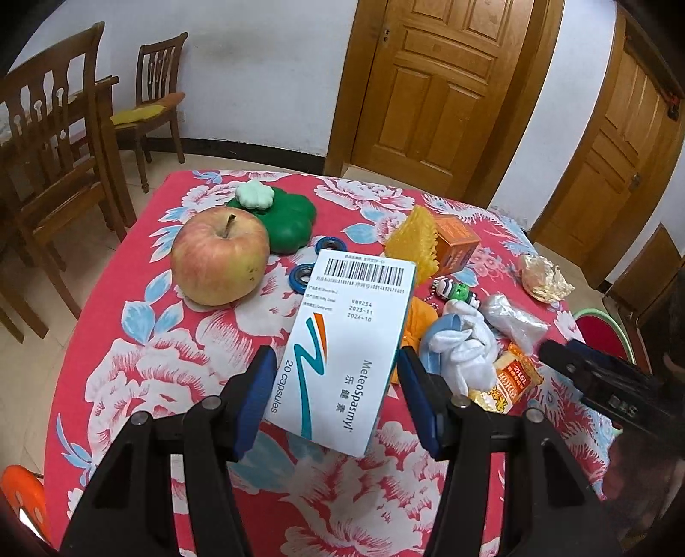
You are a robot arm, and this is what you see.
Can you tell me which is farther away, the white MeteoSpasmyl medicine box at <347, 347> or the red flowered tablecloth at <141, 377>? Probably the red flowered tablecloth.
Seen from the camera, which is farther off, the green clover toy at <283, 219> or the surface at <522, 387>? The green clover toy at <283, 219> is farther.
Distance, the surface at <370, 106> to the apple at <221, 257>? Looks like 160 cm.
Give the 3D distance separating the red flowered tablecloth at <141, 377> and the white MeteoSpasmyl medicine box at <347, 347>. About 15 cm.
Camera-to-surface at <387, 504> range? I'd estimate 12 cm.
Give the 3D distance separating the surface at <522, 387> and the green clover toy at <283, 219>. Around 25 cm, point to point.
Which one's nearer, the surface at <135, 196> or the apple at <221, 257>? The apple at <221, 257>, it seems.
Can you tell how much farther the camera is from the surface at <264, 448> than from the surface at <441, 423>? 6 cm.
